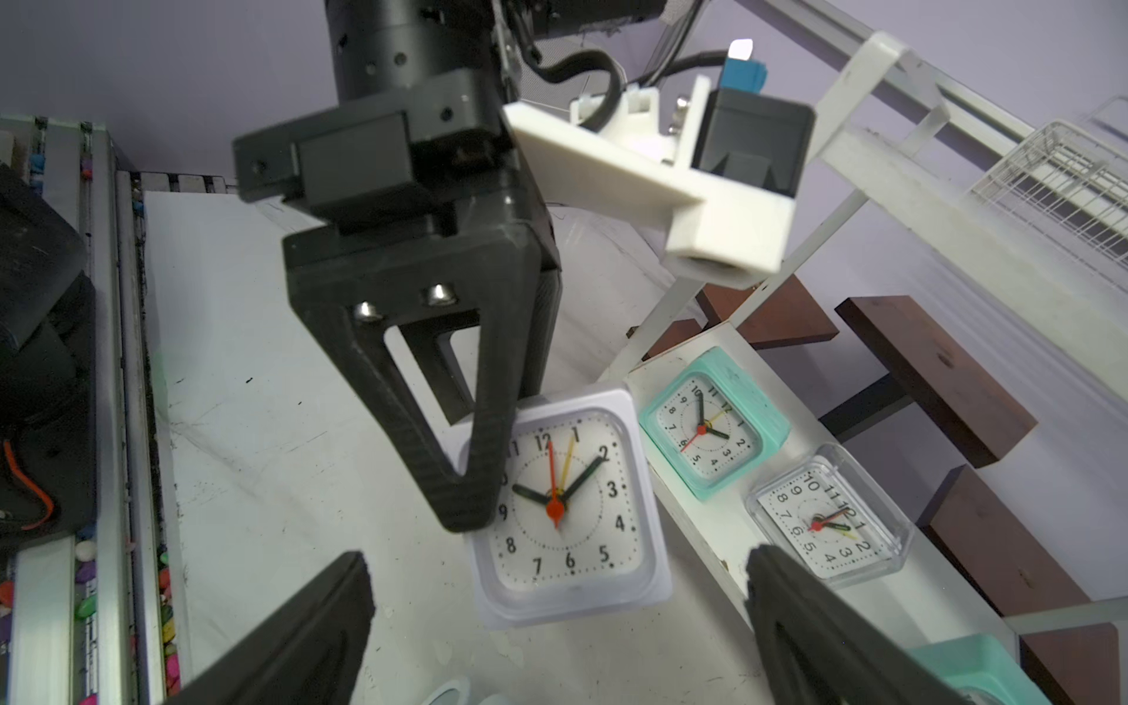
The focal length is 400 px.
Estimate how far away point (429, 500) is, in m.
0.114
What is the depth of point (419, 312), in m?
0.107
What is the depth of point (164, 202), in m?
0.399
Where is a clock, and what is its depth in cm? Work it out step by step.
Location: (714, 424)
Edge pixels: (670, 463), (757, 386)
Apparent span = sqrt((757 - 670)**2 + (463 - 386)**2) = 116 px
Actual span ~ 6.5 cm
Depth = focal length * actual span / apparent span = 400 * 6.5 / 116 = 22.4 cm
